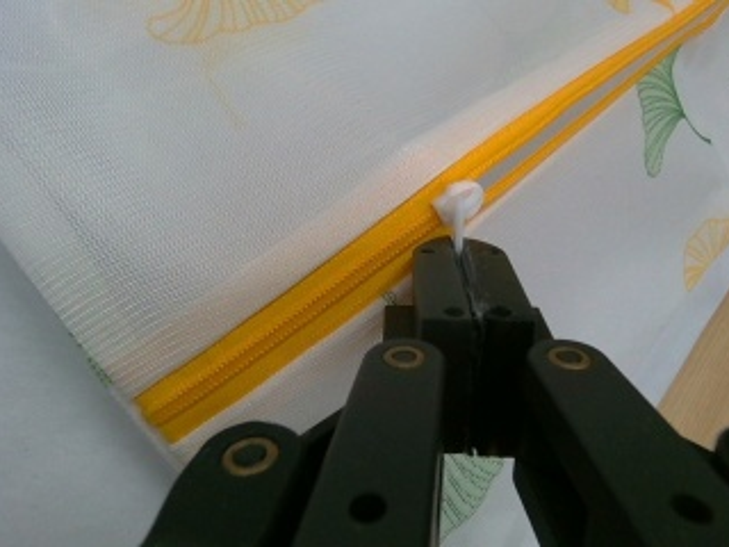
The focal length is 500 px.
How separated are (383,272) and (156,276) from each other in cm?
5.1

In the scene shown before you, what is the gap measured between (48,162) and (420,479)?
0.088 meters

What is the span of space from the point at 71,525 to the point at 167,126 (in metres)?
0.089

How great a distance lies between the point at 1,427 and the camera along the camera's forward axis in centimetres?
11.1

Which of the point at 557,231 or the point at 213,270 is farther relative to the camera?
the point at 557,231

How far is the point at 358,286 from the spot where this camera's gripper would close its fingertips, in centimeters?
2.2

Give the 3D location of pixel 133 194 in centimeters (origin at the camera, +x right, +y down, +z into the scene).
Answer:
(-4.5, -1.5, 10.0)

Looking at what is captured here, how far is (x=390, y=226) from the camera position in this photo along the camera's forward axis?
124 mm

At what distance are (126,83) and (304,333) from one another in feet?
0.208

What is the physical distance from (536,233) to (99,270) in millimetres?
127

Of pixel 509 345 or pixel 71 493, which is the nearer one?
pixel 509 345

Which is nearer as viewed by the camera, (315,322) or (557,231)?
(315,322)

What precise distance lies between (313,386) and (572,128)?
0.133 metres

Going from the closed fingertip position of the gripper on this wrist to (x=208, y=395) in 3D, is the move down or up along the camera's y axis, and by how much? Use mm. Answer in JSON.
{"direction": "down", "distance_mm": 22}

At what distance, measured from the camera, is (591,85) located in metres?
0.175

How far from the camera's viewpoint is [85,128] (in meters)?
0.100

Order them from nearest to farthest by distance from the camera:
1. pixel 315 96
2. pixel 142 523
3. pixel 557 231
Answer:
1. pixel 142 523
2. pixel 315 96
3. pixel 557 231

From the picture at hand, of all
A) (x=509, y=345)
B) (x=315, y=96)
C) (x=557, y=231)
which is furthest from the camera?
(x=557, y=231)

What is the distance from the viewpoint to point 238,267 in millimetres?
104

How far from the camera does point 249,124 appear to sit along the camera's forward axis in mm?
116

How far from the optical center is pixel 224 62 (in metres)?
0.117

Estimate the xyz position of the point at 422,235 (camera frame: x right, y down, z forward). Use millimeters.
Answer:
(15, -10, 128)

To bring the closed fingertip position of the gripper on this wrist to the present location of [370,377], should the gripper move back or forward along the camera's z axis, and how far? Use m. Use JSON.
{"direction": "back", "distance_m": 0.041}

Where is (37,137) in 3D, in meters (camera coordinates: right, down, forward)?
(-0.060, -0.025, 0.096)

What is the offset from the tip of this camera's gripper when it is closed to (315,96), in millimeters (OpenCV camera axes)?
(-32, -47, 18)

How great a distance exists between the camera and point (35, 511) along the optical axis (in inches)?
4.36

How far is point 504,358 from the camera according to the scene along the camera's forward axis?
8.2 cm
